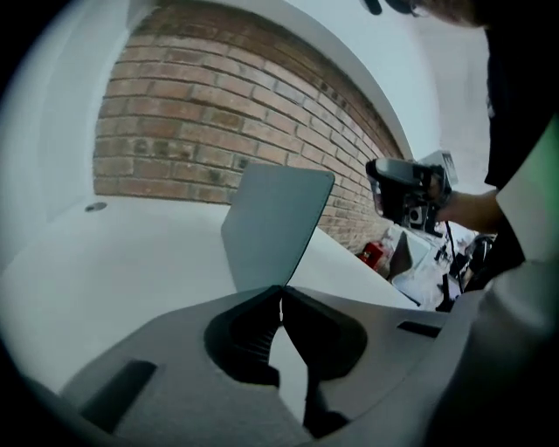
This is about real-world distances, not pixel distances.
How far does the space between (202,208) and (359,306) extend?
1.480 feet

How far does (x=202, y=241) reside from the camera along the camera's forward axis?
235mm

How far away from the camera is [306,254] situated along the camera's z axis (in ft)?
1.003

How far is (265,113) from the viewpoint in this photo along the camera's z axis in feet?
1.174

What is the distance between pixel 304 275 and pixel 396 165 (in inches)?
9.39

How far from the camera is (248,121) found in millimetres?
351

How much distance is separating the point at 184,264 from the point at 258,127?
1.409ft

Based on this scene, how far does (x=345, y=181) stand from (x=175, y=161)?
764 mm

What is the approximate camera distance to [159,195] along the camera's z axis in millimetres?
320

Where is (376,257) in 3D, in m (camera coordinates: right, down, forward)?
(1.002, 0.364, 1.155)

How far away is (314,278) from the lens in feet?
0.774

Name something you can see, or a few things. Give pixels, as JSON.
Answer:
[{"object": "broad grey sheet", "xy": [274, 222]}]

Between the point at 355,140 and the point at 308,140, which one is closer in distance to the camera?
the point at 308,140

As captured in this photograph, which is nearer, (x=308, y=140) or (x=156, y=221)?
(x=156, y=221)

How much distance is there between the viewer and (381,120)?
590 millimetres

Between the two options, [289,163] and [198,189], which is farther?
[289,163]

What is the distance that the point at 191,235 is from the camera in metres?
0.239

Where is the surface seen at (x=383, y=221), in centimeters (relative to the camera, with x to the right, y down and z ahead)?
(116.8, -0.5, 126.8)
